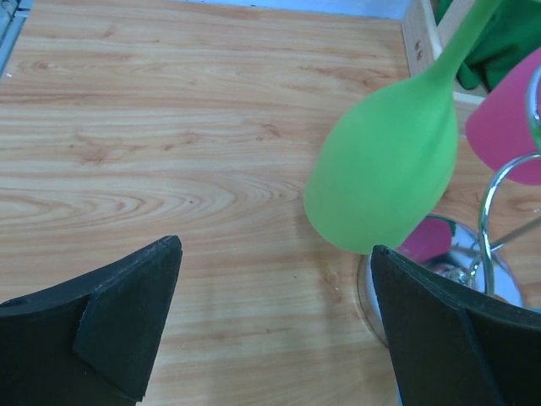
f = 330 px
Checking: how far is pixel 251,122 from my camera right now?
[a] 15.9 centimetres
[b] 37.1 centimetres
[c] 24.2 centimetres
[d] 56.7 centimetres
[b] 37.1 centimetres

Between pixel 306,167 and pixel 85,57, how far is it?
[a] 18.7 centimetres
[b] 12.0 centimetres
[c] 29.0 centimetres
[c] 29.0 centimetres

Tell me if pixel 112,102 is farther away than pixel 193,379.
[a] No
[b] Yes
[b] Yes

